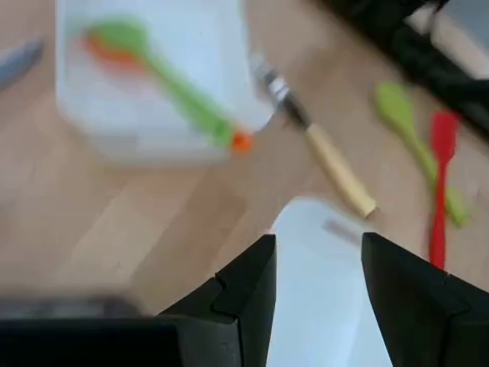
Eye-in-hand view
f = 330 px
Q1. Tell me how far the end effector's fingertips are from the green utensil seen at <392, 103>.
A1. approx. 35.9 cm

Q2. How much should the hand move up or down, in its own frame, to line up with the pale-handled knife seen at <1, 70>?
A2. 5.4 cm up

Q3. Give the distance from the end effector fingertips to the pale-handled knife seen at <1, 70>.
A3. approx. 30.5 cm

